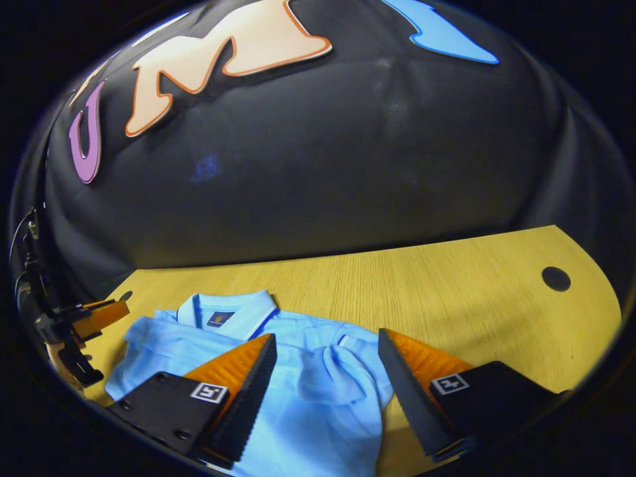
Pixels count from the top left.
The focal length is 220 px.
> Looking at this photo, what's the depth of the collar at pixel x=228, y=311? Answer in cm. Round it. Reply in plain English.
Looking through the camera, the collar at pixel x=228, y=311 is about 27 centimeters away.
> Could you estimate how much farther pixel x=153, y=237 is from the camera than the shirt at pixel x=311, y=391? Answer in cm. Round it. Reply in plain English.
Seen from the camera, pixel x=153, y=237 lies further off than the shirt at pixel x=311, y=391 by about 21 centimeters.
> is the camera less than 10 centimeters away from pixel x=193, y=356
No
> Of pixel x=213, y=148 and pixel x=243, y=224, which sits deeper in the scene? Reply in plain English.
Ranking pixel x=213, y=148 and pixel x=243, y=224 by depth, the farther comes out as pixel x=243, y=224.
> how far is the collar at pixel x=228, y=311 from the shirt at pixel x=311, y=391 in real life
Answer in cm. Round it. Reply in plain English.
The distance from the shirt at pixel x=311, y=391 to the collar at pixel x=228, y=311 is 18 centimeters.
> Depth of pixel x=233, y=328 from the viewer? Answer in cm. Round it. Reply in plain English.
Pixel x=233, y=328 has a depth from the camera of 23 centimeters.
